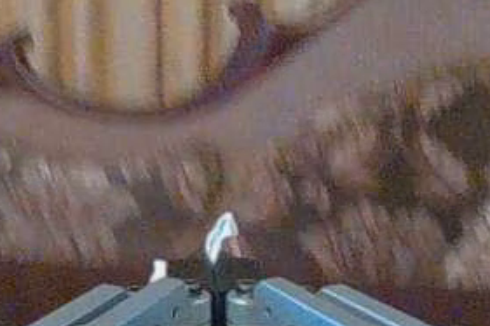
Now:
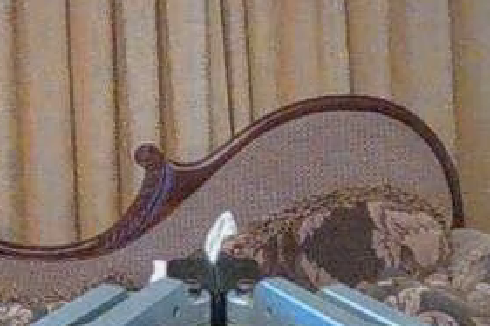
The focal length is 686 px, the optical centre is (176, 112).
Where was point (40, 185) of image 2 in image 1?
[121, 38]
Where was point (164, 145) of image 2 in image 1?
[262, 0]
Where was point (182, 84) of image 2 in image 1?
out of view
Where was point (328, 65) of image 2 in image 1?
out of view
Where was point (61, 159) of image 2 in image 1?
[144, 10]
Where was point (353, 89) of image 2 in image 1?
out of view
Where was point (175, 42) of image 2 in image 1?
out of view
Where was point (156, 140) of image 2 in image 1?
out of view
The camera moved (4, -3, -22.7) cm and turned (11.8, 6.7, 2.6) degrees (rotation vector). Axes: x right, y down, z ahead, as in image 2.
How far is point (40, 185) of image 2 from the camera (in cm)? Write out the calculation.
Same point in image 1: (121, 38)
Lens distortion: small
Corrected for the turn = (121, 38) rotated by (-11.8, -6.7, -2.6) degrees = (39, 184)
Shift in x = 39 - 40 = -1 px, too small to triangulate
Depth by eye: about 236.6 cm
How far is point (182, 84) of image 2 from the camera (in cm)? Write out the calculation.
Same point in image 1: out of view, so can't triangulate
Depth by eye: about 232.0 cm
